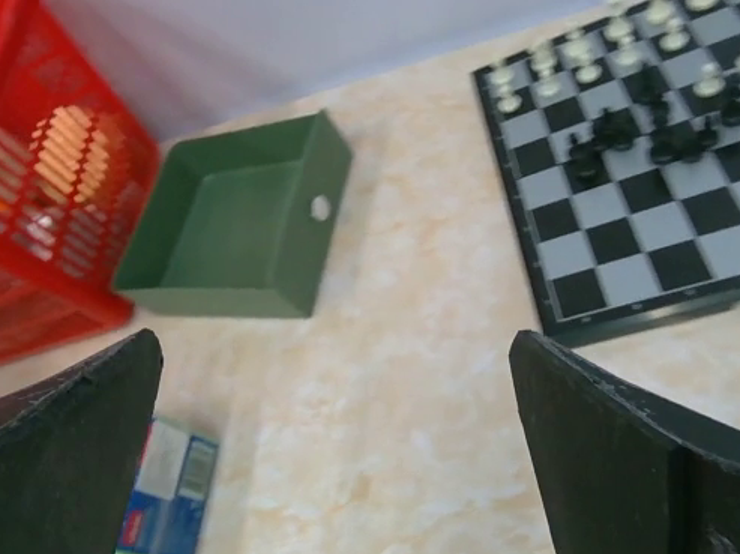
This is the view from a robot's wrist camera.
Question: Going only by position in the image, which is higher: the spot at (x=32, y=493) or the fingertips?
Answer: The fingertips are higher in the image.

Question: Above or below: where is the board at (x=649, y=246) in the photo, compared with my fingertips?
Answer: The board at (x=649, y=246) appears above the fingertips in the photo.

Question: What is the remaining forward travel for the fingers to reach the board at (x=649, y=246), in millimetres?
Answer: 176 millimetres in the pointing direction.

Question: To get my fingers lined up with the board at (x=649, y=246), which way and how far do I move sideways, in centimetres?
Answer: Best guess: 20.2 centimetres to the right.

